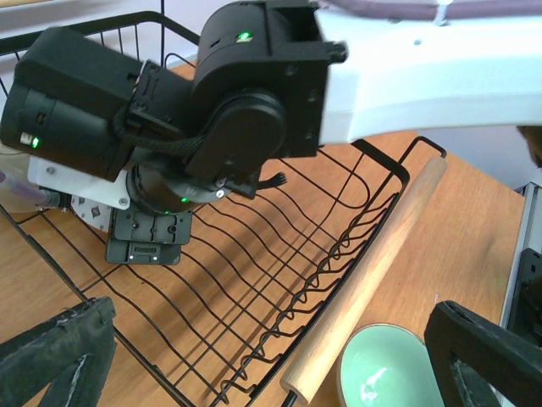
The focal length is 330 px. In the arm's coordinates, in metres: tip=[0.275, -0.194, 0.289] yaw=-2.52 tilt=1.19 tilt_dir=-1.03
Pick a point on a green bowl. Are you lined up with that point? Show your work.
Green bowl: at (384, 368)
Going straight down, the gripper lands: below the image
Error right in the image ≈ 0.181 m
Error up in the image ≈ 0.065 m
Image right, in the arm's axes = (cos(yaw), sin(yaw)) = (cos(-2.52), sin(-2.52)) = (-0.813, -0.582)
Image up, in the arm's axes = (-sin(yaw), cos(yaw)) = (0.582, -0.813)
Move = error right × image right + error up × image up = 0.181 × (-0.813, -0.582) + 0.065 × (0.582, -0.813) = (-0.109, -0.158) m
Goal = tip + move = (0.275, -0.194) + (-0.109, -0.158) = (0.166, -0.352) m
Distance to move = √((-0.109)² + (-0.158)²) = 0.192 m
Lined up (within 0.02 m)? 0.192 ≥ 0.02, so no
